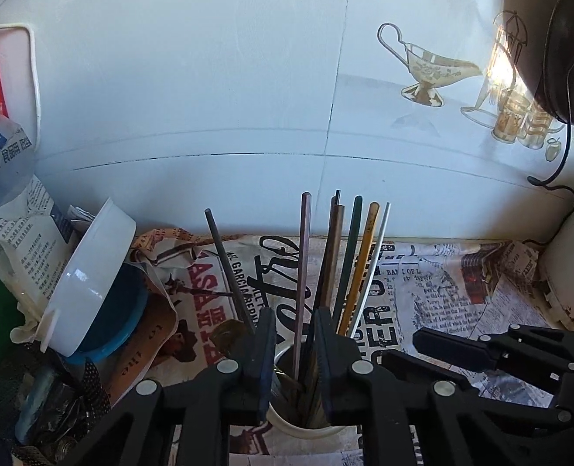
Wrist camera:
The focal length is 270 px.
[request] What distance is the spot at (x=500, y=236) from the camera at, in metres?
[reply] 0.391 metres
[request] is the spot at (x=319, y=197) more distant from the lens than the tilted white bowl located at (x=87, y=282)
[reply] Yes
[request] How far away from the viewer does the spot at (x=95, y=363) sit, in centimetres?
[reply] 23.4 centimetres
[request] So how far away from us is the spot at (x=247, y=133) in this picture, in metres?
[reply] 0.265 metres
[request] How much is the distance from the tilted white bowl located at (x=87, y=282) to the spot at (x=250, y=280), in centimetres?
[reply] 22.7 centimetres
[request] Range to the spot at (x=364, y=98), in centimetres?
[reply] 23.8 centimetres
